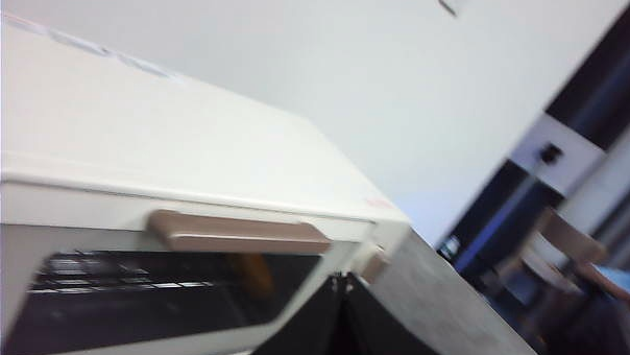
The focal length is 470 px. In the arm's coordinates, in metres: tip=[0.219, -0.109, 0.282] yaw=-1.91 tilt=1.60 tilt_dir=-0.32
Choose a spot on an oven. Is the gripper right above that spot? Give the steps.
Oven: pixel (189, 170)
Spot straight below the gripper: below the picture
Offset right in the picture ≈ -0.075 m
Offset up in the picture ≈ 0.176 m
Picture right, in the arm's axes = (cos(yaw), sin(yaw)) = (cos(-1.91), sin(-1.91)) = (-0.333, -0.943)
Picture up, in the arm's axes = (-sin(yaw), cos(yaw)) = (0.943, -0.333)
Move = offset right × picture right + offset up × picture up = -0.075 × (-0.333, -0.943) + 0.176 × (0.943, -0.333) = (0.191, 0.012) m
Goal = tip + move = (0.219, -0.109) + (0.191, 0.012) = (0.410, -0.097) m
Distance to move = √(0.191² + 0.012²) = 0.191 m
Lined up (within 0.02 m)? 0.191 ≥ 0.02, so no
